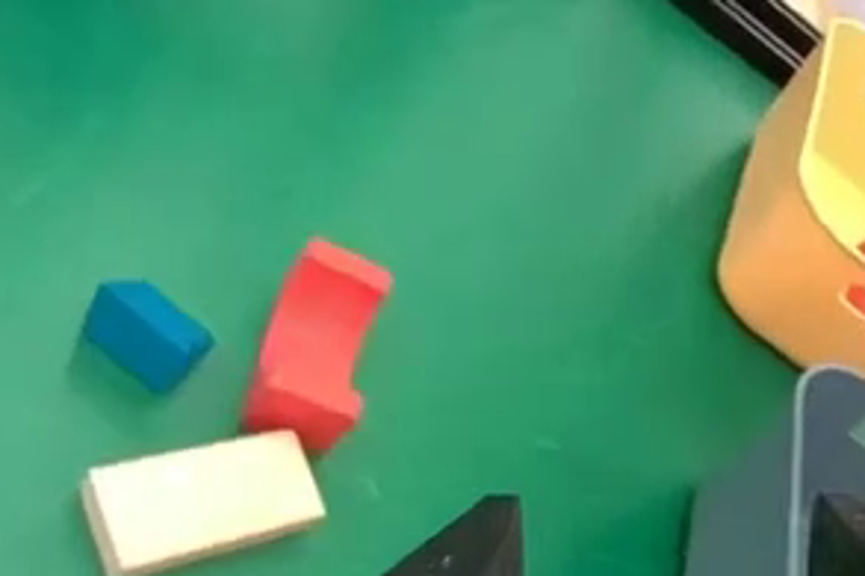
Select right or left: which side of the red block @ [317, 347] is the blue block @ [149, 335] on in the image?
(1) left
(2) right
1

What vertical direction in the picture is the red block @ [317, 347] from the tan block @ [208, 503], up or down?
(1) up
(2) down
1

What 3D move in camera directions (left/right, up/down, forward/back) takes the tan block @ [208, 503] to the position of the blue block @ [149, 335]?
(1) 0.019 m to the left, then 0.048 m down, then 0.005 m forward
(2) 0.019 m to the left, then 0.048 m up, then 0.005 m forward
2

